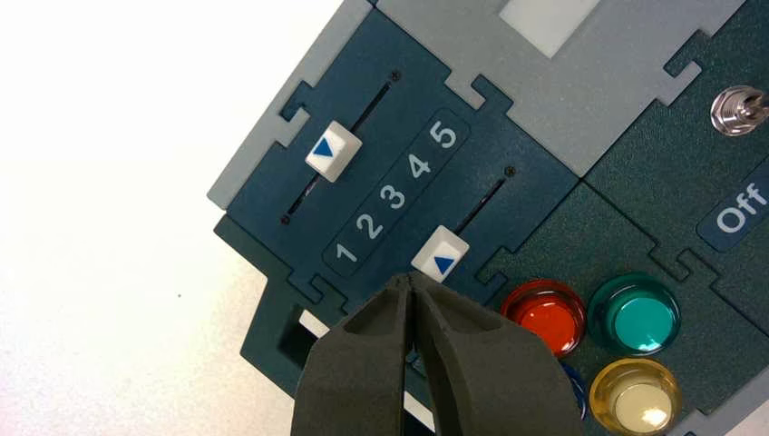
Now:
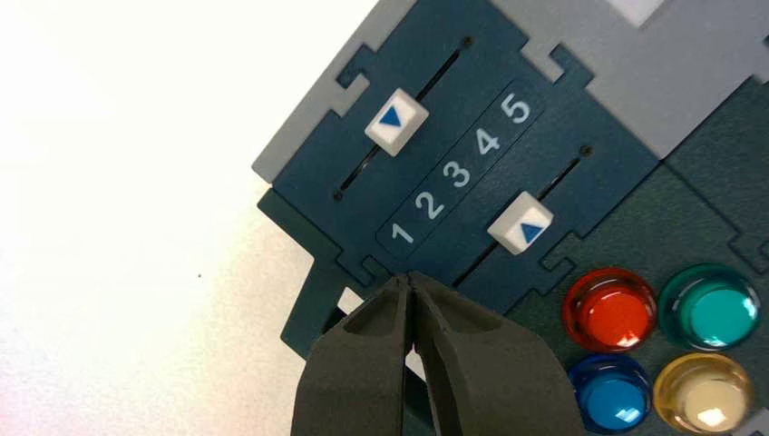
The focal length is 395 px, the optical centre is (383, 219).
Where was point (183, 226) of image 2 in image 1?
[162, 248]
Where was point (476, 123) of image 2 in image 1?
[408, 149]
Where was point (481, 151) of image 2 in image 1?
[414, 174]
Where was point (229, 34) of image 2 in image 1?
[199, 68]
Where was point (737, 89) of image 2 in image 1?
[644, 111]
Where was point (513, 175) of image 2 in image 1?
[445, 196]
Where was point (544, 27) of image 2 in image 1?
[465, 60]
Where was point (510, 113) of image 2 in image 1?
[438, 139]
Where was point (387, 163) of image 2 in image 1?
[329, 189]
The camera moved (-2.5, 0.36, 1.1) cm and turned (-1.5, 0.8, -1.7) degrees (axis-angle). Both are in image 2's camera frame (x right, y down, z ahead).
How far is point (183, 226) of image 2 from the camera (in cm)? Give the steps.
Match in image 1: (162, 248)
Lens distortion: small
Corrected for the turn = (162, 248) rotated by (1.5, -0.8, 1.7) degrees = (154, 231)
Shift in x = 154 - 183 = -29 px
Pixels from centre = 154 - 383 = -229 px
Depth = (focal length × move right - pixels from centre × move ahead) / shift = (395 × (-2.5) - (-229) × 1.1) / (-29) = (-987.5 - (-251.9)) / (-29) = -735.6 / (-29) = 25.4 cm
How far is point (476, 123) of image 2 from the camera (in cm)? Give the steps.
Match in image 1: (408, 149)
Lens distortion: small
Corrected for the turn = (408, 149) rotated by (1.5, -0.8, 1.7) degrees = (405, 139)
Shift in x = 405 - 476 = -71 px
Pixels from centre = 405 - 383 = 22 px
Depth = (focal length × move right - pixels from centre × move ahead) / shift = (395 × (-2.5) - 22 × 1.1) / (-71) = (-987.5 - 24.2) / (-71) = -1011.7 / (-71) = 14.2 cm
